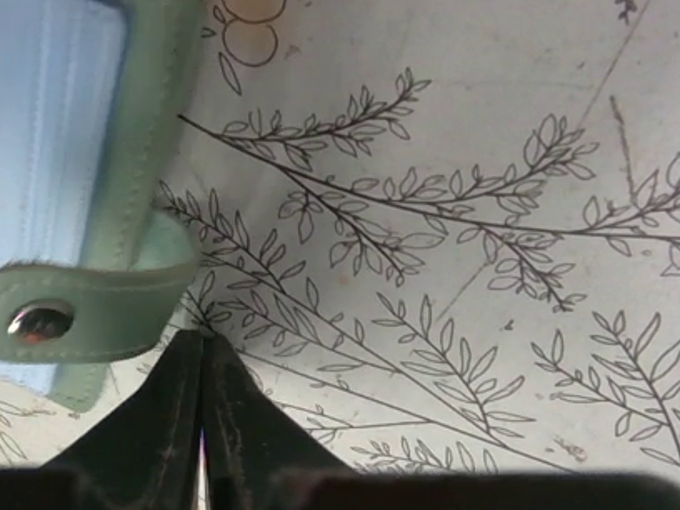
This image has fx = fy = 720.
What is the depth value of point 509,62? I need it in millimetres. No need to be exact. About 110 millimetres.
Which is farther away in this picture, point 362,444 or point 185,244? Point 362,444.
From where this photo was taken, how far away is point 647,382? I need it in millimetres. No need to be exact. About 138 millimetres.
